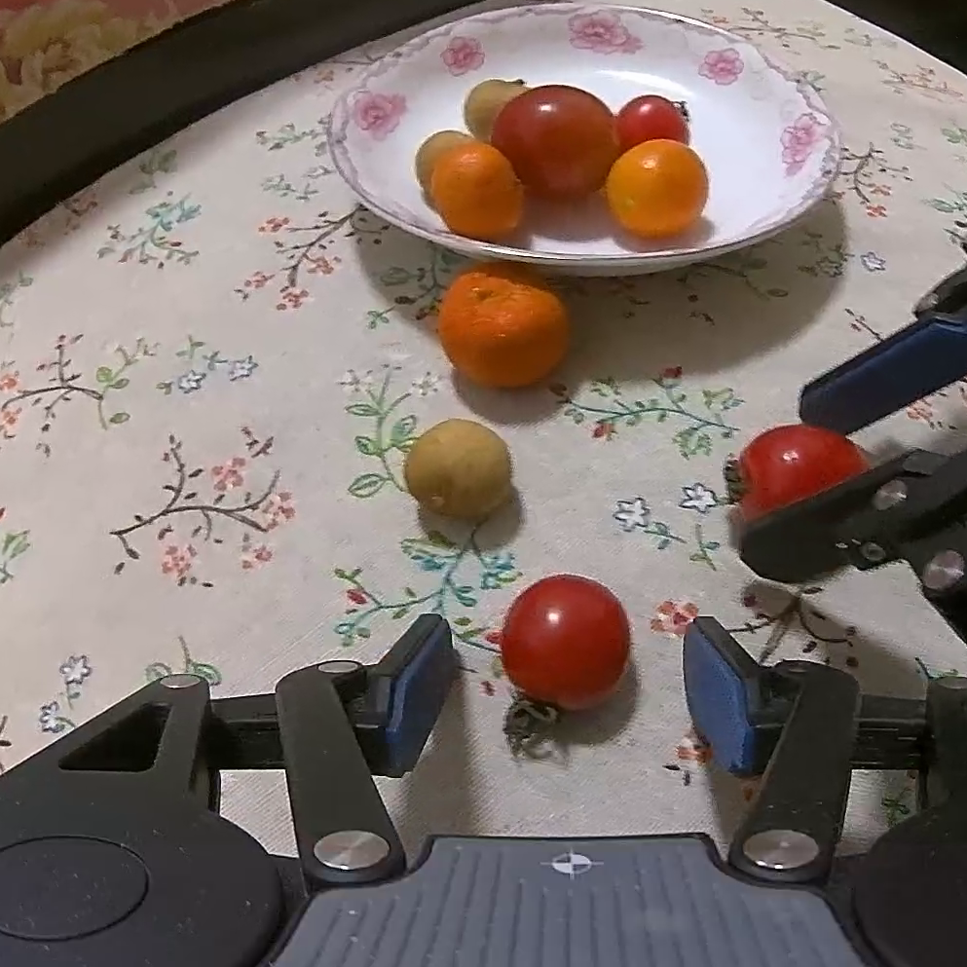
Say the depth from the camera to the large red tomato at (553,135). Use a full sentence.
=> Looking through the camera, the large red tomato at (553,135) is about 21.7 centimetres away.
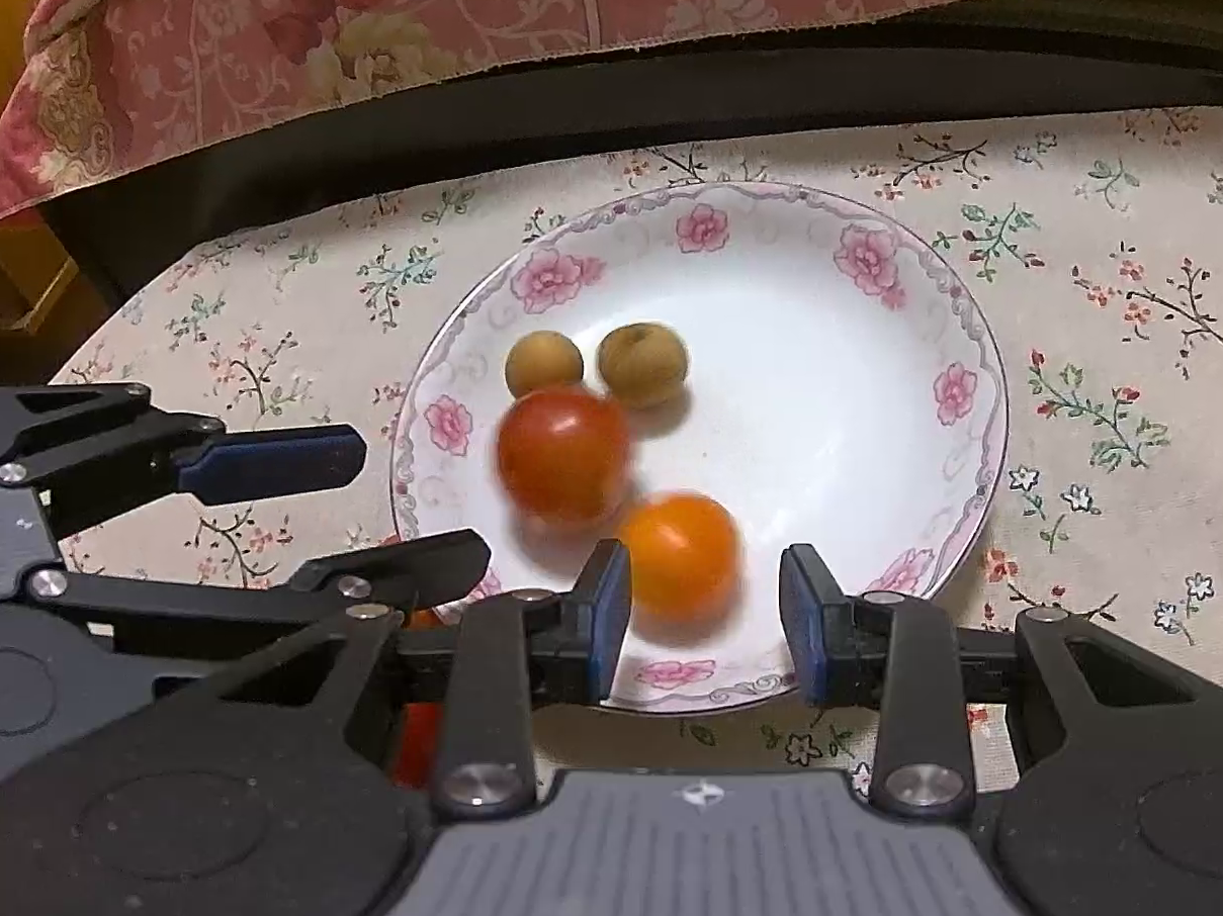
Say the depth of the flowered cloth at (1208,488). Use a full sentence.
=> Looking through the camera, the flowered cloth at (1208,488) is about 19.5 centimetres away.
